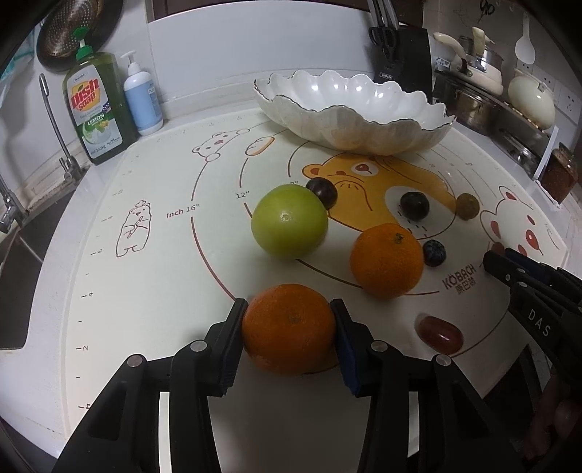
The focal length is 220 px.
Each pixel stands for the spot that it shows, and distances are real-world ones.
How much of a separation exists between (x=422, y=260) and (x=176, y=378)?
0.136m

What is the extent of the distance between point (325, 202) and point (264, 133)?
0.581 ft

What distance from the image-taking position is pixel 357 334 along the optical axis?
81mm

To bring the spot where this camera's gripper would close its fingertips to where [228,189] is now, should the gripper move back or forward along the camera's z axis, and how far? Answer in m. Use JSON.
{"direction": "forward", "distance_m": 0.076}

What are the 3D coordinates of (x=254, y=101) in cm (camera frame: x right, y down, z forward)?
(-7.3, -30.9, 39.9)

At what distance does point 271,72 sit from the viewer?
0.386 m

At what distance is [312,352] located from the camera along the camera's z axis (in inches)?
3.29

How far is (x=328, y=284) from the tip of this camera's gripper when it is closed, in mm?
31

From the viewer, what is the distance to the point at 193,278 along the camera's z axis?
14.8 cm

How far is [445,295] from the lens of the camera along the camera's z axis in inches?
5.17

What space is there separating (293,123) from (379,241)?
0.542 feet

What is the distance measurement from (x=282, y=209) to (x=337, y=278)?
0.194 feet

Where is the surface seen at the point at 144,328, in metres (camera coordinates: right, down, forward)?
(-0.099, 0.056, 0.124)

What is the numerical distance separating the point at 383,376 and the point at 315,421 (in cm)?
6.4

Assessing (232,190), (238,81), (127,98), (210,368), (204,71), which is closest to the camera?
(210,368)

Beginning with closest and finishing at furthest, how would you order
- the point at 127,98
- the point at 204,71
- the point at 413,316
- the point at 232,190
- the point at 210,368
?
1. the point at 210,368
2. the point at 413,316
3. the point at 232,190
4. the point at 127,98
5. the point at 204,71

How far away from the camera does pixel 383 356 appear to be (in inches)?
2.61

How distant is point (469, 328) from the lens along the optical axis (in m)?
0.113

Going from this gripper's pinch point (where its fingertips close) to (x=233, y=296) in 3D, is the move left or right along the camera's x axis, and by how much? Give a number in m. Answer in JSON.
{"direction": "left", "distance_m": 0.035}

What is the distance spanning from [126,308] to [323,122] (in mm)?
231

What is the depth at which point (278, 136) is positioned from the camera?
275 mm

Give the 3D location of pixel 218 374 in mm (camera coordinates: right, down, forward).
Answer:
(-24, 43, 64)

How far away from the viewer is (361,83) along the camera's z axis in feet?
1.060

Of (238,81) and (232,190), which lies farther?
(238,81)

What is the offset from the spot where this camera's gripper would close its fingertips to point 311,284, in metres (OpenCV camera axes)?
(0.015, -0.010, 0.013)

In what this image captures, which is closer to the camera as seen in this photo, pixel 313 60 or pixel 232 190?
pixel 232 190

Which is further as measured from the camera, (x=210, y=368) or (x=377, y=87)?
(x=377, y=87)
